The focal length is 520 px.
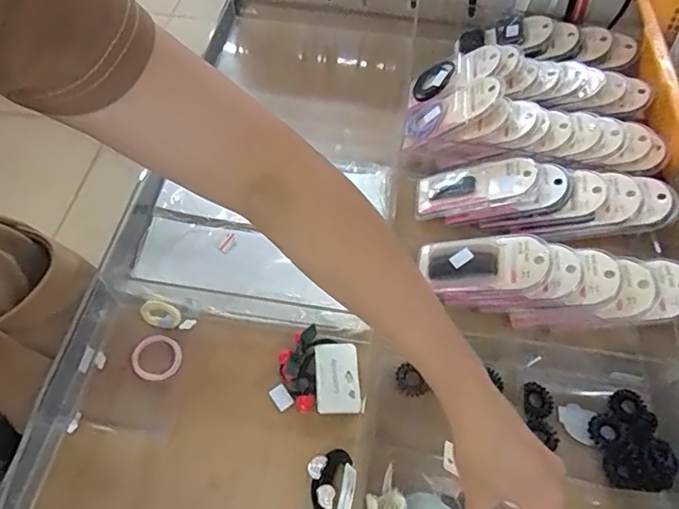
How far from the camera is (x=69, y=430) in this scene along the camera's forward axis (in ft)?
1.634

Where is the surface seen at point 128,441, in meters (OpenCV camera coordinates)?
(-0.202, 0.177, 0.504)

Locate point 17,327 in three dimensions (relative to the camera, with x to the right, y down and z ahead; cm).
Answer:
(-26.2, 5.9, 42.4)

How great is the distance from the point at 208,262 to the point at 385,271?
0.295 m

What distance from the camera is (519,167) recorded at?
594 millimetres

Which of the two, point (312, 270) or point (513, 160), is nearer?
point (312, 270)

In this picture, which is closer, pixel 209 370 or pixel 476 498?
pixel 476 498

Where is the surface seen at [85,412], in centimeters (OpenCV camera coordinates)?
(-24.5, 15.1, 50.9)

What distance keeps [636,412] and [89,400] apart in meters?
0.532

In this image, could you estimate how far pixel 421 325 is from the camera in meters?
0.358

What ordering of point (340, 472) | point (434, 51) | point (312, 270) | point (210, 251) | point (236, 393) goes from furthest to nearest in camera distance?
point (434, 51)
point (210, 251)
point (236, 393)
point (340, 472)
point (312, 270)

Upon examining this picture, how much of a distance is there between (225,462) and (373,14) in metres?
0.680

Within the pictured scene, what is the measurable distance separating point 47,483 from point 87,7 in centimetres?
44.1

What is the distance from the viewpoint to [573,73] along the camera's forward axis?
67.2cm

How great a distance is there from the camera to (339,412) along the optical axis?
516 millimetres

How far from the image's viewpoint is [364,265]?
35.7 cm

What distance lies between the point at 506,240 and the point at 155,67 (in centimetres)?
40.5

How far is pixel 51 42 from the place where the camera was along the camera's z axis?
8.14 inches

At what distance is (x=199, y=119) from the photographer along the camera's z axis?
28.5 centimetres

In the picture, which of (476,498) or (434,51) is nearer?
(476,498)

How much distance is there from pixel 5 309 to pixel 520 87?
2.016ft

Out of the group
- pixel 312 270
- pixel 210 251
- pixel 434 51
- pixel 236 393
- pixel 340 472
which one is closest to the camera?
pixel 312 270

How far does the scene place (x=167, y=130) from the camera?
28.4cm
